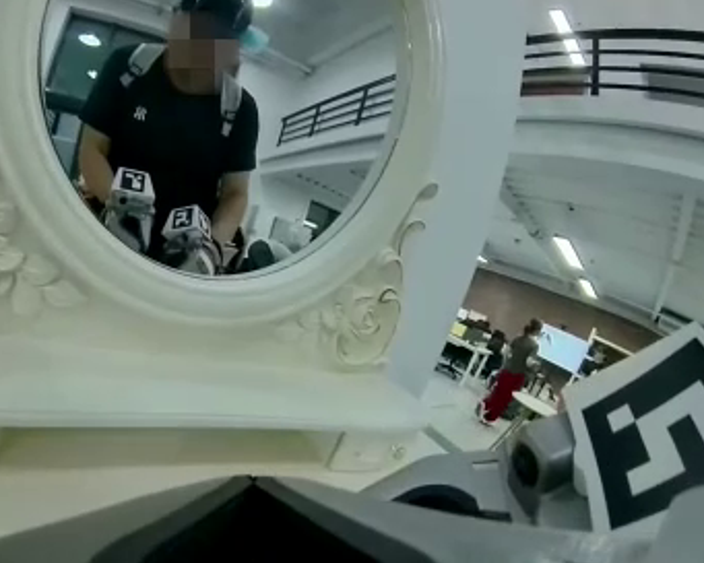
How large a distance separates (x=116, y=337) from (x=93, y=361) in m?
0.037

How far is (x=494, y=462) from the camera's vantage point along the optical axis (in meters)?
0.141

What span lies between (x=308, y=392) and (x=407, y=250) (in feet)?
0.854

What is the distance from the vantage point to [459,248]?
69.1 cm

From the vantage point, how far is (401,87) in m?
0.461

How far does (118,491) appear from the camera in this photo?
7.26 inches

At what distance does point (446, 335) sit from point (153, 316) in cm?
66.9

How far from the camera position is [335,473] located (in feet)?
1.197

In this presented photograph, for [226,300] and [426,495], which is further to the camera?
[226,300]

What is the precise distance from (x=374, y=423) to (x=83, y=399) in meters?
0.313

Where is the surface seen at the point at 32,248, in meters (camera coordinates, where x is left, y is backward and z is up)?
(0.281, -0.185, 0.042)

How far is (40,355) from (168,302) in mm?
141

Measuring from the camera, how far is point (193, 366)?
0.309m

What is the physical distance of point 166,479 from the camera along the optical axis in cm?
22.9

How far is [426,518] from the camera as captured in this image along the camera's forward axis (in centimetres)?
6.7

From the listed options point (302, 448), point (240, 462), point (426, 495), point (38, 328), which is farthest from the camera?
point (302, 448)

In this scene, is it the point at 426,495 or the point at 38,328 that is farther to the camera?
the point at 38,328

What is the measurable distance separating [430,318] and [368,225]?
0.332m

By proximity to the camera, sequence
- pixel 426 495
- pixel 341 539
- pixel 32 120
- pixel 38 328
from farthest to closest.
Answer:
pixel 38 328, pixel 32 120, pixel 426 495, pixel 341 539

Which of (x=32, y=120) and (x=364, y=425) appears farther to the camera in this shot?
(x=364, y=425)

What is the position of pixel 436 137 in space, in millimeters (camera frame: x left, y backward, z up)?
(-129, -460, 208)

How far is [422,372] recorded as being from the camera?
2.445 ft

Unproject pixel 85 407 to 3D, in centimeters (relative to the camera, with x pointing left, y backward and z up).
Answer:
(19.5, -16.3, -9.4)
